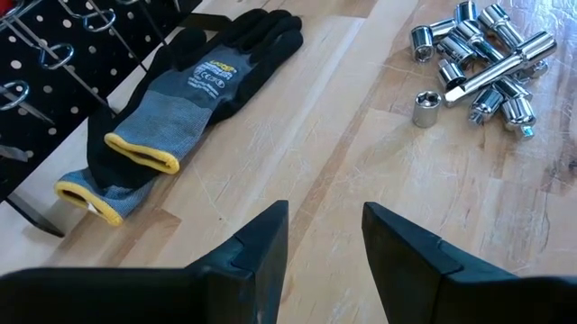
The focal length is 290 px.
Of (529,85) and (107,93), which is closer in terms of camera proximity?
(529,85)

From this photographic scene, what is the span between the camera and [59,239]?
0.23 metres

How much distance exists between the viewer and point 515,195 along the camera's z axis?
0.549ft

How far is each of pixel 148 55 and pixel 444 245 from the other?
1.073ft

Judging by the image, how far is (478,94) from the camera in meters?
0.21

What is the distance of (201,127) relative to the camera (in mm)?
239

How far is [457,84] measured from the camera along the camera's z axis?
0.21 meters

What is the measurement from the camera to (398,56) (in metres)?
0.25

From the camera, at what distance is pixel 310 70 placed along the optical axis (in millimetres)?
266

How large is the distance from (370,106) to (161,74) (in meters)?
0.19

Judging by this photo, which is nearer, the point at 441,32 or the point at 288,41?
the point at 441,32

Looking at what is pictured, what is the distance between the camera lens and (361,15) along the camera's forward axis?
0.954ft

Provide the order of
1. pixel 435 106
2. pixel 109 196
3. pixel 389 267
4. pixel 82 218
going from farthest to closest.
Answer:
pixel 82 218, pixel 109 196, pixel 435 106, pixel 389 267

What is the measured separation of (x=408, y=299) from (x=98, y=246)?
0.23m

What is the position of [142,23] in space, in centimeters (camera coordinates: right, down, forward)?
(-14.4, -13.8, 28.2)

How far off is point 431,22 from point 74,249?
35.4 cm

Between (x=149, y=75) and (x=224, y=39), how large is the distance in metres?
0.08

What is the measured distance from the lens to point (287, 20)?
0.29 meters

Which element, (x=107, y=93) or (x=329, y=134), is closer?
(x=329, y=134)

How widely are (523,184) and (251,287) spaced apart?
181 mm

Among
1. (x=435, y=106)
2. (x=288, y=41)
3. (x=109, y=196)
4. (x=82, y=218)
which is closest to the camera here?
(x=435, y=106)

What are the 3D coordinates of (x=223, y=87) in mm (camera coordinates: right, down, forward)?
(-59, -68, 255)

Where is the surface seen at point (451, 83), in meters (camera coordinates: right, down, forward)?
(0.116, -0.059, 0.209)
